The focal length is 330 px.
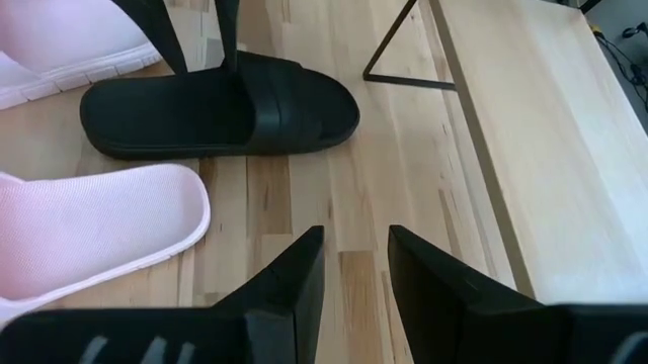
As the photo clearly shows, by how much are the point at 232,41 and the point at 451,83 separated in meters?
0.34

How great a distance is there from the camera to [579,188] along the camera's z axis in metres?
0.25

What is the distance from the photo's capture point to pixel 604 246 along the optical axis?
23.4 centimetres

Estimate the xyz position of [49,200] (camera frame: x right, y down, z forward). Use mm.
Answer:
(-209, 13, 240)

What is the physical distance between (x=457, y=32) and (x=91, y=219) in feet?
1.08

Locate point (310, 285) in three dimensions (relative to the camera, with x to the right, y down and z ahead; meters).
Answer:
(-0.004, 0.021, 0.069)

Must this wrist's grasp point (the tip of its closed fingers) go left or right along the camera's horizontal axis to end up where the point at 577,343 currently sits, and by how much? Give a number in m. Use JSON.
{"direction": "right", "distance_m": 0.017}

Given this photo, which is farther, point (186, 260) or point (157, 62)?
point (157, 62)

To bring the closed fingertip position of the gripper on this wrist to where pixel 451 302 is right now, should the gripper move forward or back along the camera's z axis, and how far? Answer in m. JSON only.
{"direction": "back", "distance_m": 0.046}

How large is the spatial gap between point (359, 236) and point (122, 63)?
0.28m

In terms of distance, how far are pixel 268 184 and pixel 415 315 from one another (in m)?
0.26

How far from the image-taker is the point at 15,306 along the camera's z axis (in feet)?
0.66

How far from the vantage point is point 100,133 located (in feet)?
0.88

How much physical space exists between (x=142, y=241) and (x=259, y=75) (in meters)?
0.17

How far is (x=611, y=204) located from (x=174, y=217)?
346 millimetres

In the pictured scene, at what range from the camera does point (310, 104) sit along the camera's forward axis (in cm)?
32.1

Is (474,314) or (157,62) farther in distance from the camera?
(157,62)

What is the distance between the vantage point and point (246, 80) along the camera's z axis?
29.1 cm

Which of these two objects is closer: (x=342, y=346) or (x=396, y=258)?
(x=396, y=258)

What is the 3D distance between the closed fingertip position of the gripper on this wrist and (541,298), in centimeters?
15.8

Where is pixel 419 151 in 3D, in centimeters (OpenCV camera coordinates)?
(10.9, -4.0, 40.5)

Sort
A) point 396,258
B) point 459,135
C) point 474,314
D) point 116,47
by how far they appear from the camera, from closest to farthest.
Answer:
point 474,314 < point 396,258 < point 116,47 < point 459,135

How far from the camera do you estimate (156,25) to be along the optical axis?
0.662ft

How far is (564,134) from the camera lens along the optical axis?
0.882 feet

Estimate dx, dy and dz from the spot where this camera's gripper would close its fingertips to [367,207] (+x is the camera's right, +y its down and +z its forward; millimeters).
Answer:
(28, 8, 244)

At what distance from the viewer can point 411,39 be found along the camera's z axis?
1.575 ft

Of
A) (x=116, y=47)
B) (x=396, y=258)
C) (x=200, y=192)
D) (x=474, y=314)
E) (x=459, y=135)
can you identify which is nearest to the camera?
(x=474, y=314)
